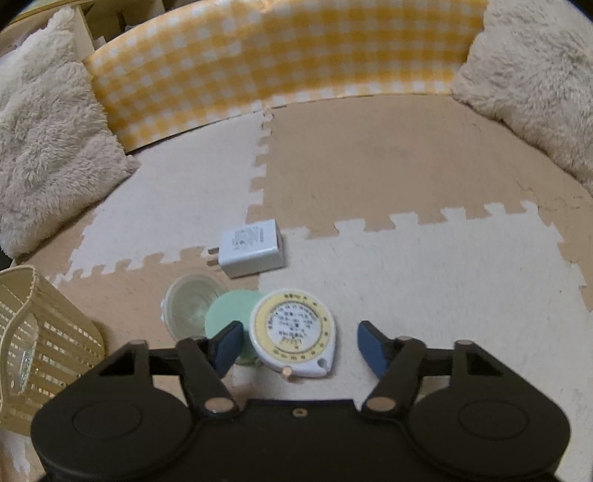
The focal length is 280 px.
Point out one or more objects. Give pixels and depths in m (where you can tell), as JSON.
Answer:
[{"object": "mint-green lid", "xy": [229, 315]}, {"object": "floor mat", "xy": [426, 267], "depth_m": 0.188}, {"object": "yellow checked bolster", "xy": [259, 67], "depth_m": 0.339}, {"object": "clear round container", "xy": [190, 306]}, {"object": "round tape measure", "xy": [293, 330], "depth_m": 0.154}, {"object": "white plug adapter", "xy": [252, 248], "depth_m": 0.199}]

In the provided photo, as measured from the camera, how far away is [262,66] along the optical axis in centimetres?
33.7

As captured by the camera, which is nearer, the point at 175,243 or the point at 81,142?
the point at 175,243

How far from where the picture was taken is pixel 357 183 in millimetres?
255

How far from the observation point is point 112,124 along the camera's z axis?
376mm

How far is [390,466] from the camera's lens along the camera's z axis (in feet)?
0.122

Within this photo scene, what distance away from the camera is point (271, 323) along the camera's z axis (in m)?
0.155

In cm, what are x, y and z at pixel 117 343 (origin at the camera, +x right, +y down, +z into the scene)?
(-16.4, 7.7, 19.5)

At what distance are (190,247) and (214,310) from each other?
0.325 feet

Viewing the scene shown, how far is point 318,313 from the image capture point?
163 mm

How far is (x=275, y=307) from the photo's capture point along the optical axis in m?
0.161

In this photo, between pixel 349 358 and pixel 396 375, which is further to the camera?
pixel 349 358

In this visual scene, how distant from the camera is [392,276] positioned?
18.9 centimetres

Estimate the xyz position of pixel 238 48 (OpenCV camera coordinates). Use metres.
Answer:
(-0.092, -0.298, 0.303)

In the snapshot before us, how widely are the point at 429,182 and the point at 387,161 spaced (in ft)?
0.178

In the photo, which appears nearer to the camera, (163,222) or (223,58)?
(163,222)

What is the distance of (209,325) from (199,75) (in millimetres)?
378

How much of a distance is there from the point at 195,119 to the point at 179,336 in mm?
399
